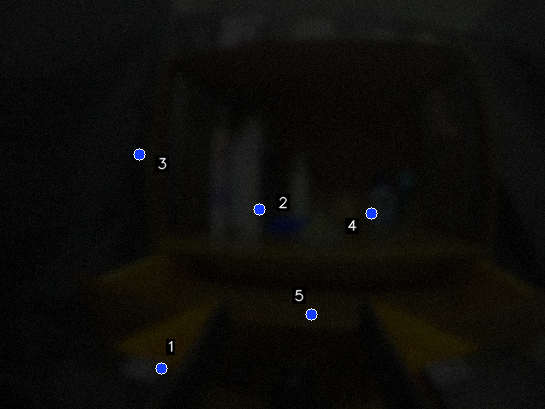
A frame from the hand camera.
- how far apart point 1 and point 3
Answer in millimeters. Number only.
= 1099
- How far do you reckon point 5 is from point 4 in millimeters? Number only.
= 319
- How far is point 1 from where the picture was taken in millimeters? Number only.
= 67
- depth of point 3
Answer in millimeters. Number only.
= 994
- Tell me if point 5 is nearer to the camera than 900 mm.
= Yes.
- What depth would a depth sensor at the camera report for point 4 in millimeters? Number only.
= 588
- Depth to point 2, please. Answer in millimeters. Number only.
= 546
